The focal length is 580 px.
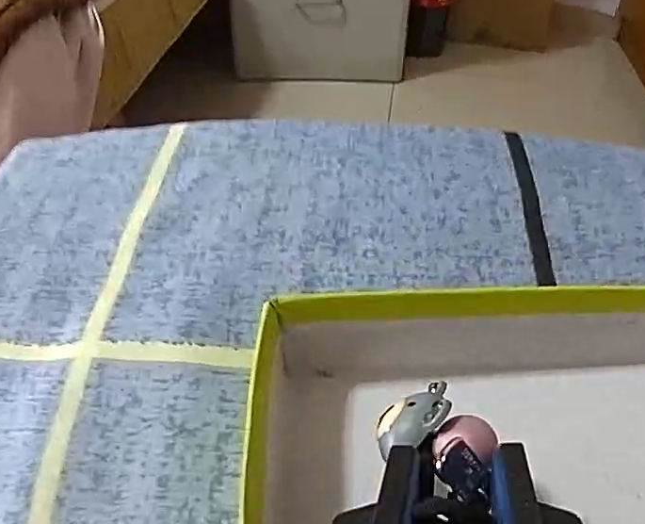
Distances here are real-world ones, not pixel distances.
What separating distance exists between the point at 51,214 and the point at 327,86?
1.09 meters

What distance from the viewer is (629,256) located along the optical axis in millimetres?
195

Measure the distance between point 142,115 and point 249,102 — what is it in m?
0.24

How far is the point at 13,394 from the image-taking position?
6.70 inches

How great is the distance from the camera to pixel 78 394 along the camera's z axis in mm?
170

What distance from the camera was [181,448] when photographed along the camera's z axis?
0.513 ft

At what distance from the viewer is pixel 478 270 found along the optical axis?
19.5cm

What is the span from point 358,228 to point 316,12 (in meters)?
1.07

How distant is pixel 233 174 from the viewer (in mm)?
237

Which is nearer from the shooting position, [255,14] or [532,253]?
[532,253]

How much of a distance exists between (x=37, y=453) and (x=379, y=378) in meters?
0.11

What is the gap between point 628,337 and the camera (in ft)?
0.51

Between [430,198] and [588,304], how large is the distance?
87 millimetres

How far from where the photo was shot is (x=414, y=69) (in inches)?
51.28

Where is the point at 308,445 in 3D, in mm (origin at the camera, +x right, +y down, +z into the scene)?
(-5, 50, 153)

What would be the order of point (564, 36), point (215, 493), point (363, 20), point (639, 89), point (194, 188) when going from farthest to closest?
point (564, 36) > point (639, 89) > point (363, 20) > point (194, 188) > point (215, 493)

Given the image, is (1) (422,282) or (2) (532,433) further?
(1) (422,282)

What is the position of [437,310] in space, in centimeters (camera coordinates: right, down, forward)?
(3.1, 1.3, 15.2)

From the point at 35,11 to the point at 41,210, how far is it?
45.5cm

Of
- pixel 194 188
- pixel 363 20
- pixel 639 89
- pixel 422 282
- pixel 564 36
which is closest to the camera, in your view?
pixel 422 282

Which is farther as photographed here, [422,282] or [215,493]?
[422,282]

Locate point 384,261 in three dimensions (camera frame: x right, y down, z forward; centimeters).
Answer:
(2.2, 0.0, 20.1)

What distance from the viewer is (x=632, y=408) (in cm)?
15.3
